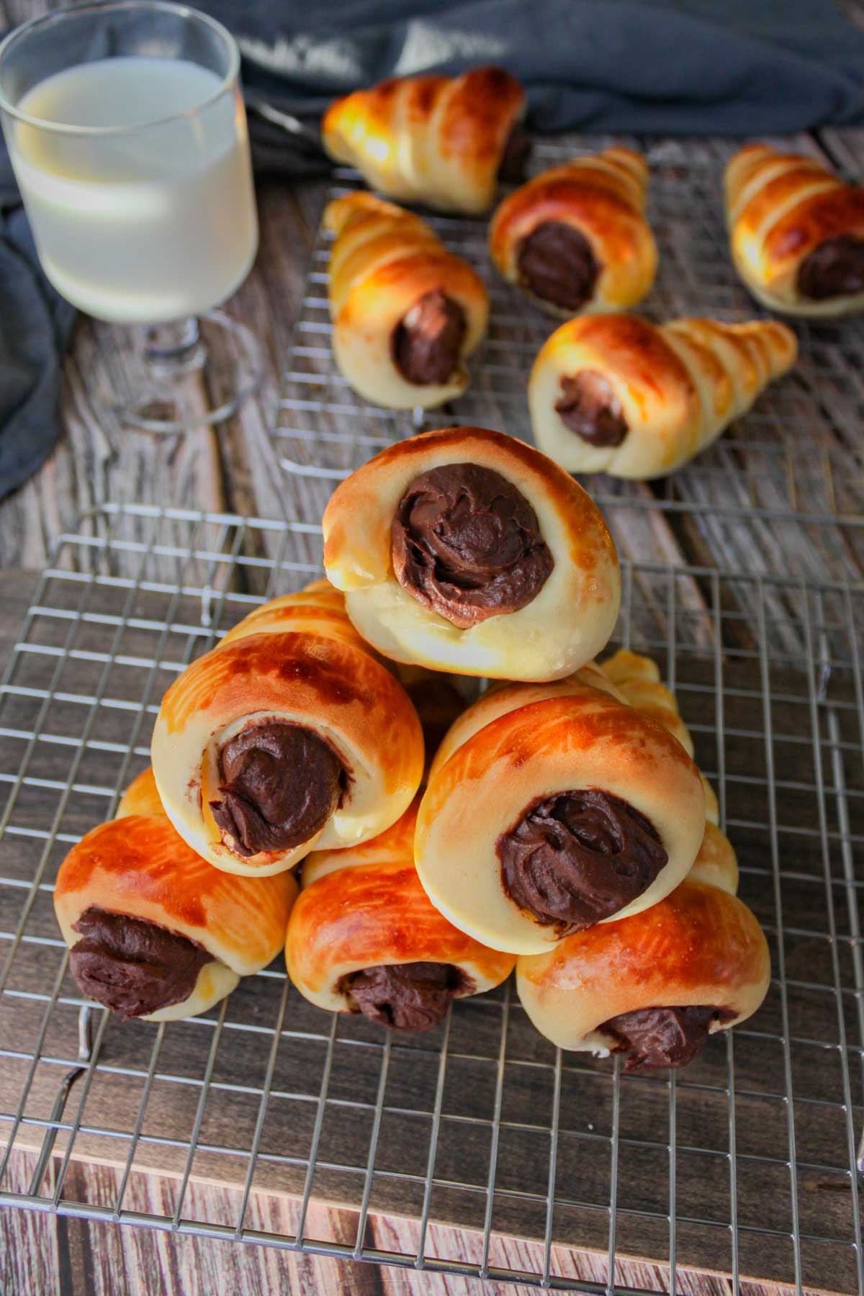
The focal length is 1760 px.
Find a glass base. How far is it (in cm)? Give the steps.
Location: (184, 375)
Edges: (104, 408), (257, 343)
Size in pixels = √((257 − 104)² + (408 − 343)²) = 166 px
Real size ≈ 5.8 cm
Distance = focal length × real size / size in pixels = 1760 × 5.8 / 166 = 61.5 cm
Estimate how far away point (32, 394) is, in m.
0.59
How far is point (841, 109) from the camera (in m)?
0.69
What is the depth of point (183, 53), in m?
0.54
